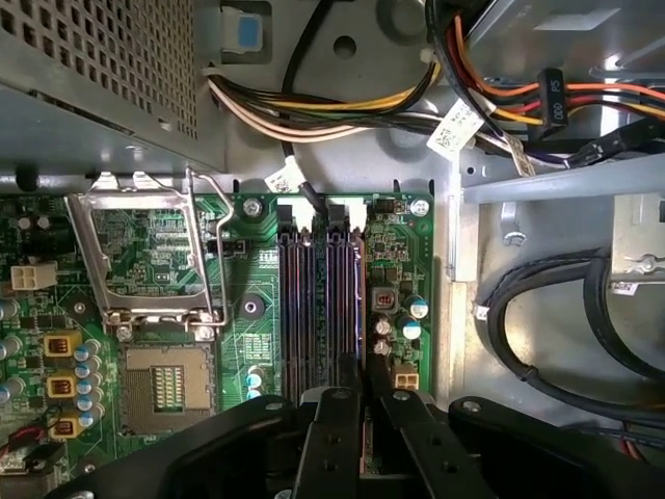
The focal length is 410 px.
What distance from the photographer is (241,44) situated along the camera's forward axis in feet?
0.580

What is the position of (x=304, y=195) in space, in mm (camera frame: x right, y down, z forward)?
(-12, -24, 171)

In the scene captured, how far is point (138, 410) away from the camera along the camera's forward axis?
0.181m

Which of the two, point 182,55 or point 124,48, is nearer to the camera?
point 124,48

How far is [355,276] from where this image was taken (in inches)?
6.47

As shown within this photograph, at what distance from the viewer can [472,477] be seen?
7.5 centimetres

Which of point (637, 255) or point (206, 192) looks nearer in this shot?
point (637, 255)

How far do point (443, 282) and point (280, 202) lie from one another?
0.083m

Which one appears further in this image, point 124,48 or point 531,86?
point 531,86

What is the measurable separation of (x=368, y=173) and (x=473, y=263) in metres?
0.063

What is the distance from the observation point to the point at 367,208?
0.571ft

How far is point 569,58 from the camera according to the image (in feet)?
0.475

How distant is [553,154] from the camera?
16.1 cm

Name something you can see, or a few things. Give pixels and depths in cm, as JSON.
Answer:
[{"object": "green motherboard", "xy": [250, 270], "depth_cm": 17.8}]

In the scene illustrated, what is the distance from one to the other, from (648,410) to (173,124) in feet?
0.744

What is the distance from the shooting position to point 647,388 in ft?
0.675

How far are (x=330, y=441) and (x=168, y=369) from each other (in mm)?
116

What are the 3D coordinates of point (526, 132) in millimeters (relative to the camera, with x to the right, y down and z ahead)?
(76, -48, 160)
